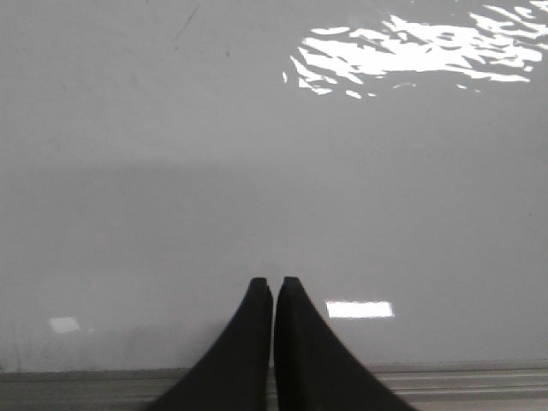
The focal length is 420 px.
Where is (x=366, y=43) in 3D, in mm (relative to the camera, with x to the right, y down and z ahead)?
(35, -55, 161)

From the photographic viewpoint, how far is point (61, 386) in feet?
0.463

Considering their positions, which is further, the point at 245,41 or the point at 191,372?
the point at 245,41

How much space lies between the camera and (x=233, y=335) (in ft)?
0.272

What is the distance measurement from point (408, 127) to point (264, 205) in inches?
2.37

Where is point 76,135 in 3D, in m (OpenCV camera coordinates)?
(-0.074, -0.020, 0.158)

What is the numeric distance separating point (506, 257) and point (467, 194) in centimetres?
2.5

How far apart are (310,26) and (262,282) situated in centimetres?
10.3

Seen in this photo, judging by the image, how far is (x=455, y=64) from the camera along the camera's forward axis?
0.524 ft

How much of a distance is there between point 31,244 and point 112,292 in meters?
0.034

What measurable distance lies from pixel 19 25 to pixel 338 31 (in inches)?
4.83

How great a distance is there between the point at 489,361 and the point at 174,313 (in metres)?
0.108

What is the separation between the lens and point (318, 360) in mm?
75

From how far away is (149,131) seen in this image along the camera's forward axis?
0.158m

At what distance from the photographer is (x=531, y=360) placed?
0.142m

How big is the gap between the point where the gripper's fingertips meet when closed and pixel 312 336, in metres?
0.034

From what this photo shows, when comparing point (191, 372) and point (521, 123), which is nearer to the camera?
point (191, 372)

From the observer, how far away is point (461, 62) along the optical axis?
16.0 cm

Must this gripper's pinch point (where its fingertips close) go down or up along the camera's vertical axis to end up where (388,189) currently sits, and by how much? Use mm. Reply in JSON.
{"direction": "up", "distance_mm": 33}

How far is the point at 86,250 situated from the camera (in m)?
0.152

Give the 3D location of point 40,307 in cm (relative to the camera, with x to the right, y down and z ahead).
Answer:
(-8.2, 4.2, 15.0)

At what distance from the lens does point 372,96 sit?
157mm

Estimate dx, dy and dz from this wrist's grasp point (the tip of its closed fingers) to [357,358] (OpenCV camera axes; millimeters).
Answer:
(28, 24, 27)

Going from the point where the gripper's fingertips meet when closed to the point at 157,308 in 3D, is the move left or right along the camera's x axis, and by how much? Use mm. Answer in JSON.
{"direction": "left", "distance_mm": 41}

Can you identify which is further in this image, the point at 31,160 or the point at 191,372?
the point at 31,160
